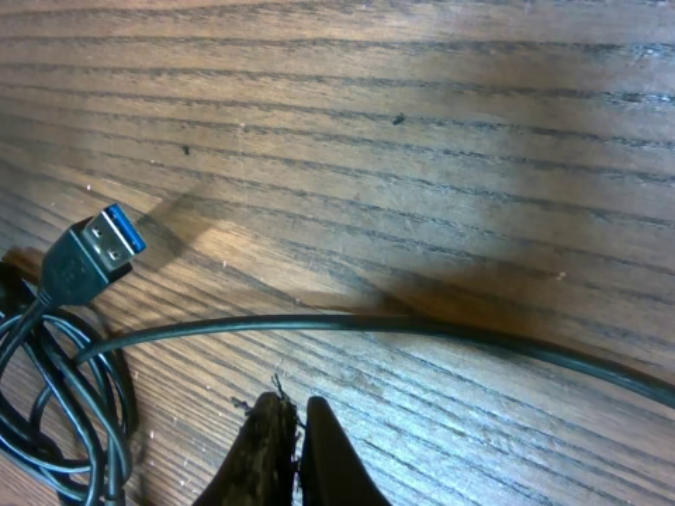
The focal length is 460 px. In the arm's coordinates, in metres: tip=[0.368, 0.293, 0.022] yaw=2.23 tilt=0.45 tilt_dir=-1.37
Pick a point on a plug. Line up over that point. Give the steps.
Plug: pixel (96, 248)
Where the gripper would land: (345, 360)
Offset right in the picture: about -0.053 m
Offset up in the picture: about 0.032 m
Picture right, in the arm's axes = (cos(yaw), sin(yaw)) = (cos(2.23), sin(2.23)) = (-0.612, 0.790)
Picture up, in the arm's axes = (-sin(yaw), cos(yaw)) = (-0.790, -0.612)
Move = offset right * picture right + offset up * picture up = -0.053 * (-0.612, 0.790) + 0.032 * (-0.790, -0.612) = (0.007, -0.061) m
New position = tip + move = (0.368, 0.293) + (0.007, -0.061) = (0.375, 0.232) m
Distance to move = sqrt(0.007^2 + (-0.061)^2) = 0.061 m
Lined up to begin with (within 0.02 m)? 0.061 >= 0.02, so no
